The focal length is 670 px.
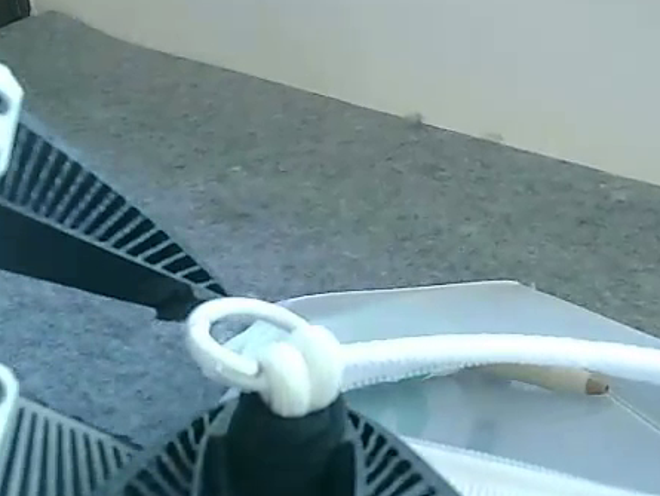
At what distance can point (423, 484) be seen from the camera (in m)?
0.09

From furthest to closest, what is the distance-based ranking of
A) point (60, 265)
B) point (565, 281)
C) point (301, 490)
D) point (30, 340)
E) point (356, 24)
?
point (356, 24) > point (565, 281) > point (30, 340) > point (60, 265) > point (301, 490)

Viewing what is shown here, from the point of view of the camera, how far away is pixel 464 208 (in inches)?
16.85

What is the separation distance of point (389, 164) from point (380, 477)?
1.287 ft

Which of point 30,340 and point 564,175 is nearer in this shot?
point 30,340

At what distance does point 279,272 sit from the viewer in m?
0.37

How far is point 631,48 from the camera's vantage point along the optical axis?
1.397 ft

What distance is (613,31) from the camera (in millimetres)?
427

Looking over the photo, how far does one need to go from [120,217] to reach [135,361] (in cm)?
19.5

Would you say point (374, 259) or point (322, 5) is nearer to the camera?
point (374, 259)

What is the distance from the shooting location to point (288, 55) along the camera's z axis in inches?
22.39

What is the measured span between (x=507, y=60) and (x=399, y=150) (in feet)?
0.31

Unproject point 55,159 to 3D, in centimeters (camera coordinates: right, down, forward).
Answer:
(-5.1, -1.6, 12.5)

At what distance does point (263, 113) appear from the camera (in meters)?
0.54

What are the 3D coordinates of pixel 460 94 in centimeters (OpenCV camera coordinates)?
(9.6, -11.2, 50.0)

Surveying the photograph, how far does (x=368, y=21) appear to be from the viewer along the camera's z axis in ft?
1.68

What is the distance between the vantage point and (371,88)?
0.54m

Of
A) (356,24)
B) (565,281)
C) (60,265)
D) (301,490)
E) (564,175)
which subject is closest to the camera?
(301,490)

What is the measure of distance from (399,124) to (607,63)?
0.498 feet

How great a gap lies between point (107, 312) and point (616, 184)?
1.095 ft

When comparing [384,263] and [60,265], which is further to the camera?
[384,263]

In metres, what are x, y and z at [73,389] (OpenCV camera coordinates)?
(-0.116, 0.064, 0.299)

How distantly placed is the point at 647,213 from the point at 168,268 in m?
0.37
